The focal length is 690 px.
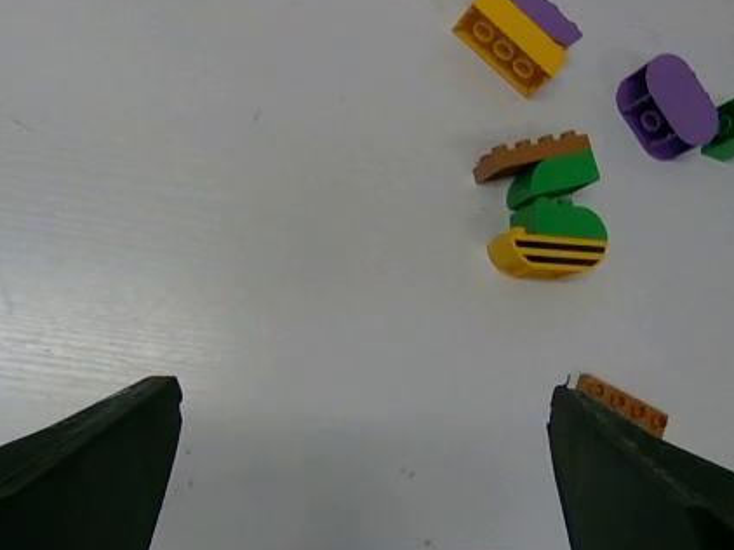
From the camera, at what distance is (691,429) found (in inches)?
16.76

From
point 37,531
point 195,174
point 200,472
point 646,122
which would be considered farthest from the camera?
point 646,122

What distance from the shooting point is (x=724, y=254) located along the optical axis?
0.456 meters

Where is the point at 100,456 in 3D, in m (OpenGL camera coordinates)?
(-0.043, -0.029, -0.109)

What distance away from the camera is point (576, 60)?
448 millimetres

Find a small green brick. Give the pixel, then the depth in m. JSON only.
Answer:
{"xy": [733, 126], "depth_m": 0.441}

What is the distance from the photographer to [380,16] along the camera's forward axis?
41.3 cm

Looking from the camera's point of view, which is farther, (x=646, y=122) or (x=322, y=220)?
(x=646, y=122)

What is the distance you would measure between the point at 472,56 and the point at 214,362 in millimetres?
241

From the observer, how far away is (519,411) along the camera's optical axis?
0.395 meters

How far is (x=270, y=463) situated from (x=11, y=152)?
0.201 m

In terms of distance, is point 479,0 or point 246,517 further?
point 479,0

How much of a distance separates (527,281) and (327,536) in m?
0.188

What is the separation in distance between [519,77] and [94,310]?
281 millimetres

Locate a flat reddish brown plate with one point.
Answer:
(623,406)

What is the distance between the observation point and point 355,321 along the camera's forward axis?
1.234 ft

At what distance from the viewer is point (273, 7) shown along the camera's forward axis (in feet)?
1.295

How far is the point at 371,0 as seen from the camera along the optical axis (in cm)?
41.3

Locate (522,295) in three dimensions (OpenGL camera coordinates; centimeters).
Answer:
(9.3, -1.2, -40.8)
